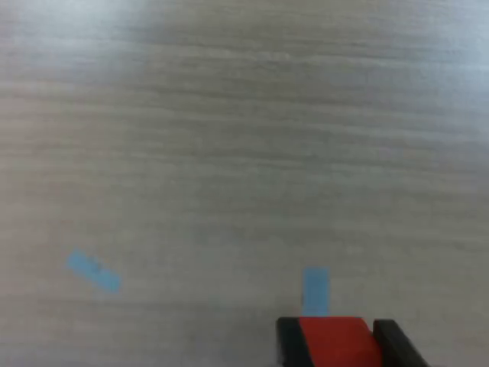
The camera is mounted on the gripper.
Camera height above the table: 184 mm.
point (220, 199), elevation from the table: 0 mm.
